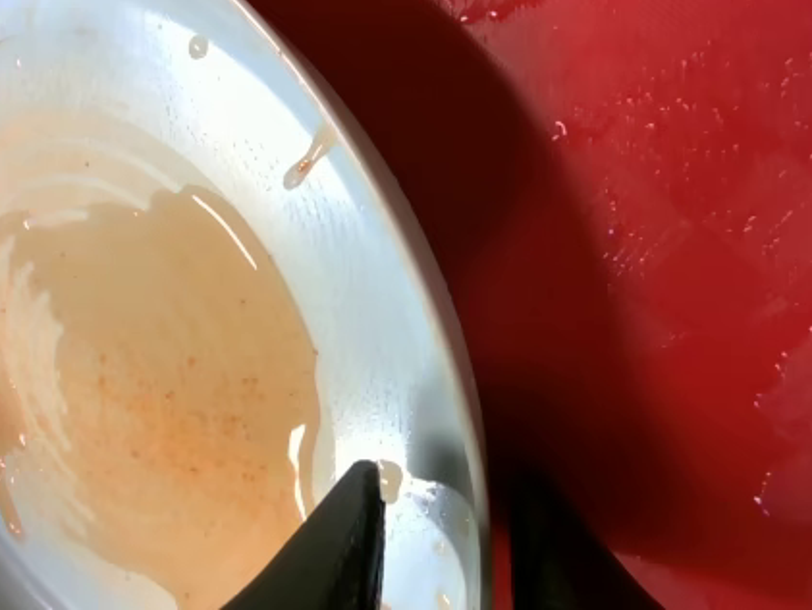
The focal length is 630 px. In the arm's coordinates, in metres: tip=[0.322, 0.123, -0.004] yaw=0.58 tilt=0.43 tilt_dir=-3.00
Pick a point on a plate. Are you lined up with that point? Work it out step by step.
Plate: pixel (126, 302)
Spot straight below the gripper: (446, 490)
Gap right in the picture: about -0.068 m
Gap up in the picture: about 0.021 m
Picture right, in the arm's axes = (cos(yaw), sin(yaw)) = (cos(0.58), sin(0.58)) = (0.836, 0.548)
Picture up, in the arm's axes = (-sin(yaw), cos(yaw)) = (-0.548, 0.836)
Move = gap right * picture right + gap up * picture up = -0.068 * (0.836, 0.548) + 0.021 * (-0.548, 0.836) = (-0.068, -0.020) m
New position = tip + move = (0.322, 0.123) + (-0.068, -0.020) = (0.254, 0.103) m
Distance to move = sqrt((-0.068)^2 + (-0.020)^2) = 0.071 m
Lined up (within 0.02 m)? 0.071 >= 0.02, so no
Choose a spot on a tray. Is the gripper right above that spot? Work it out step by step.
Tray: pixel (762, 205)
Spot straight below the gripper: (446, 490)
Gap right in the picture: about 0.038 m
Gap up in the picture: about 0.046 m
Picture right, in the arm's axes = (cos(yaw), sin(yaw)) = (cos(0.58), sin(0.58)) = (0.836, 0.548)
Picture up, in the arm's axes = (-sin(yaw), cos(yaw)) = (-0.548, 0.836)
Move = gap right * picture right + gap up * picture up = 0.038 * (0.836, 0.548) + 0.046 * (-0.548, 0.836) = (0.007, 0.059) m
New position = tip + move = (0.322, 0.123) + (0.007, 0.059) = (0.329, 0.182) m
Distance to move = sqrt(0.007^2 + 0.059^2) = 0.059 m
Lined up (within 0.02 m)? 0.059 >= 0.02, so no
